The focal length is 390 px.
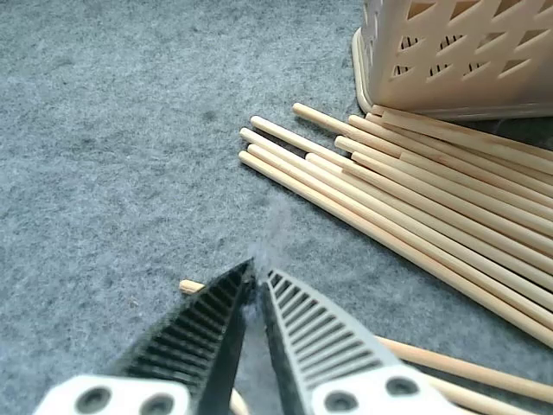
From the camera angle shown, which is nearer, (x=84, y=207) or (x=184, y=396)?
(x=184, y=396)

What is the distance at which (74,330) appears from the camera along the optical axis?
6.76 inches

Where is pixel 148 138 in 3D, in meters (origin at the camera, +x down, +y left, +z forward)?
(-0.038, 0.069, 0.212)

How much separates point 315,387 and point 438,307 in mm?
103

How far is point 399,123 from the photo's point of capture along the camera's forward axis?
19.1 cm

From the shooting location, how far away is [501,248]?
164mm

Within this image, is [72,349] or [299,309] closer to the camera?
[299,309]

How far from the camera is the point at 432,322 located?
0.524 ft

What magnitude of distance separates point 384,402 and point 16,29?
312 millimetres

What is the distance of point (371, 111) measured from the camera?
0.197 meters

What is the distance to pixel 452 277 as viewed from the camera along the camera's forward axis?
16.2 centimetres

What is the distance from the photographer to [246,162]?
19.6 centimetres

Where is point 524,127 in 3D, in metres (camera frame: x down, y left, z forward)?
(-0.040, -0.123, 0.193)

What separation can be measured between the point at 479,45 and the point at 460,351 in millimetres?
123

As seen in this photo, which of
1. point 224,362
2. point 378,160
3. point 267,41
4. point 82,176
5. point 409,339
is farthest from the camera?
point 267,41

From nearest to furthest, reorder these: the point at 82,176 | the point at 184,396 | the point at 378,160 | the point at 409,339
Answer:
the point at 184,396 → the point at 409,339 → the point at 378,160 → the point at 82,176

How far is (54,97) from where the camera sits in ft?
0.756

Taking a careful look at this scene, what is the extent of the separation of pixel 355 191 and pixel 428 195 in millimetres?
32

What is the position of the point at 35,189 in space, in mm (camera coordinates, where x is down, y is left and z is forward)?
(-10, 125, 204)

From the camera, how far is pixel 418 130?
18.9 centimetres

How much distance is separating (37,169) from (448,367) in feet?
0.715

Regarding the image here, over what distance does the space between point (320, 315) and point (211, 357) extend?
0.030 m

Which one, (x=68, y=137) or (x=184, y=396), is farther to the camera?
(x=68, y=137)
